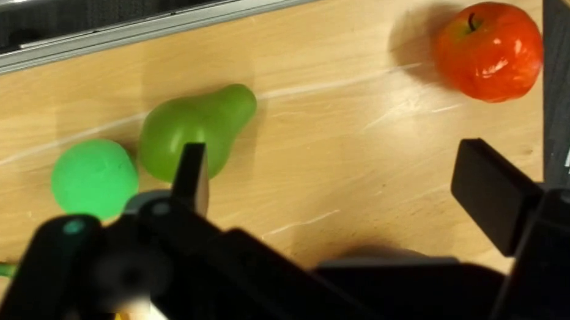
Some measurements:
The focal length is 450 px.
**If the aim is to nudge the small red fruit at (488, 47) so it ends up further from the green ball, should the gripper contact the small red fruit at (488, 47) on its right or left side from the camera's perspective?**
Left

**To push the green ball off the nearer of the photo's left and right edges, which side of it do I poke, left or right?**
Right

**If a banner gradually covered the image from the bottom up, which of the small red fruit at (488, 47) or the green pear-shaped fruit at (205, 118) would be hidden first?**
The green pear-shaped fruit

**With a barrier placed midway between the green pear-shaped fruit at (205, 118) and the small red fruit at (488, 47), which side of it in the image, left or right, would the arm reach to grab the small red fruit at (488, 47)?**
Right

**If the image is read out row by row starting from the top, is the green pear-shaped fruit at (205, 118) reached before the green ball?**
Yes

